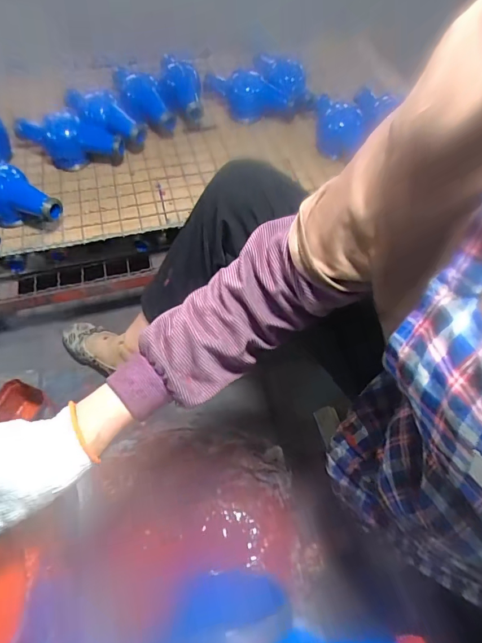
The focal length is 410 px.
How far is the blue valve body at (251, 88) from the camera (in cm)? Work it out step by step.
Opposite edges: (208, 90), (304, 69)
Real size ≈ 21.7 cm
Apparent size = √((304 − 208)² + (90 − 69)²) = 98 px
Distance from the camera = focal length × real size ÷ apparent size = 410 × 21.7 ÷ 98 = 90.8 cm
